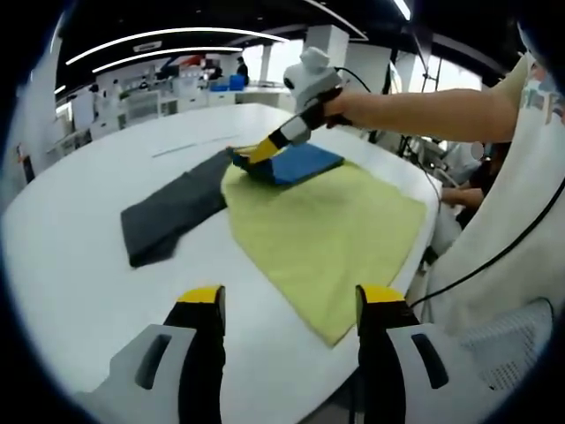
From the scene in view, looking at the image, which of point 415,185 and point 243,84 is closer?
point 415,185

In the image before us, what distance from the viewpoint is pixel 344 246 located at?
0.788ft

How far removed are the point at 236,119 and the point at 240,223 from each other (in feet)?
2.035

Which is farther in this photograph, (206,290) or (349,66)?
(349,66)

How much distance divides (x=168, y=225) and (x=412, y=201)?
0.469m

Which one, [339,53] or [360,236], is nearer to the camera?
[360,236]

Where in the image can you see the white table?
(79, 256)

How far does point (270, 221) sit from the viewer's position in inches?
10.28

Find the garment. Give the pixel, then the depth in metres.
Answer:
(327, 234), 0.255 metres

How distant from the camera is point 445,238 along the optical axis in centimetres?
61.7

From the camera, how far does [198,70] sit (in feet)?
13.318

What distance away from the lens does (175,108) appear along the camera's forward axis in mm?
1788

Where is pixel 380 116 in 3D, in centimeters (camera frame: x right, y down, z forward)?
(12.5, -13.0, 21.4)

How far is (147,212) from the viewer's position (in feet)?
0.777

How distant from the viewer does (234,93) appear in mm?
2124

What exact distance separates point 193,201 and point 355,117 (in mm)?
271

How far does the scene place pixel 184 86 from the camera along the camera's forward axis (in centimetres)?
162.5

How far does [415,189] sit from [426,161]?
1.886 meters

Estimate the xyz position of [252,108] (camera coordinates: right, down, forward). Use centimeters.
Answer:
(-21.0, -57.6, 93.6)
